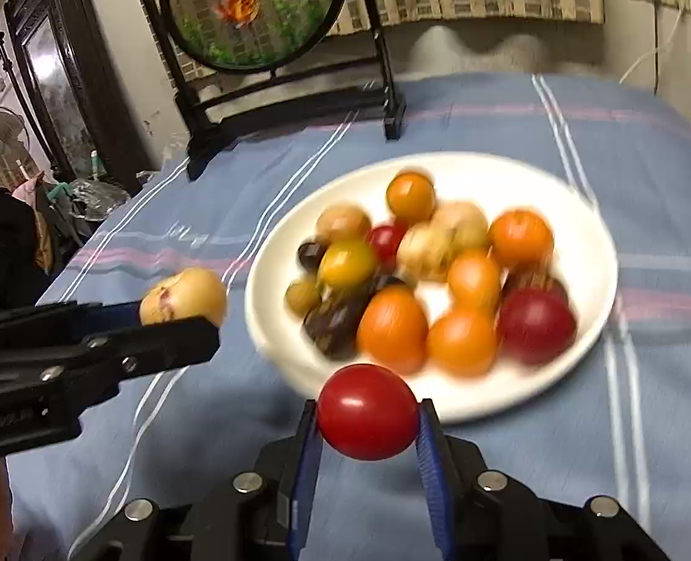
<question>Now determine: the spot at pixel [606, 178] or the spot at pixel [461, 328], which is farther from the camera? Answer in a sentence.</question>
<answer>Comparing the spot at pixel [461, 328] and the spot at pixel [606, 178], the more distant object is the spot at pixel [606, 178].</answer>
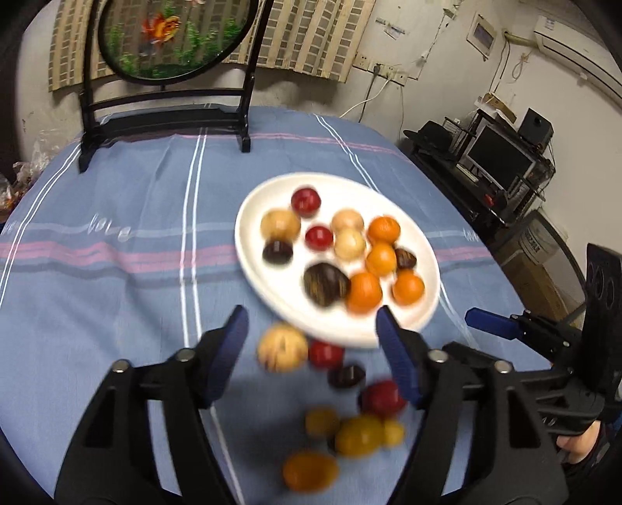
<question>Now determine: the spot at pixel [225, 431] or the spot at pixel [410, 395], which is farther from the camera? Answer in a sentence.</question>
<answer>Comparing the spot at pixel [410, 395] and the spot at pixel [225, 431], the more distant object is the spot at pixel [225, 431].</answer>
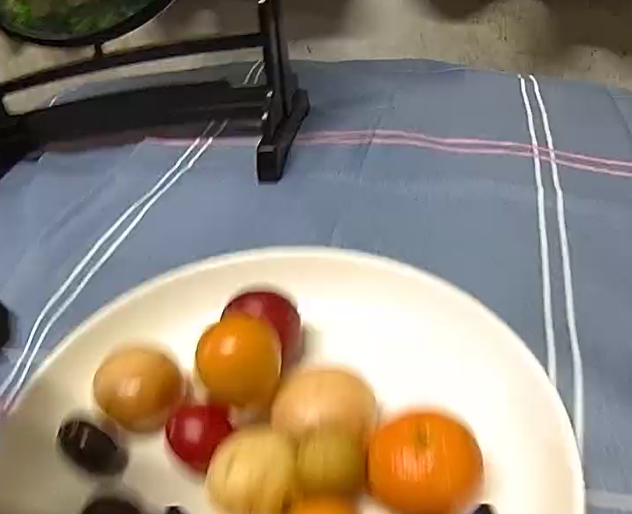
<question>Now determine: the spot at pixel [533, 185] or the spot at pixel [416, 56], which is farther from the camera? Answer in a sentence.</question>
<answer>Comparing the spot at pixel [416, 56] and the spot at pixel [533, 185], the more distant object is the spot at pixel [416, 56].</answer>
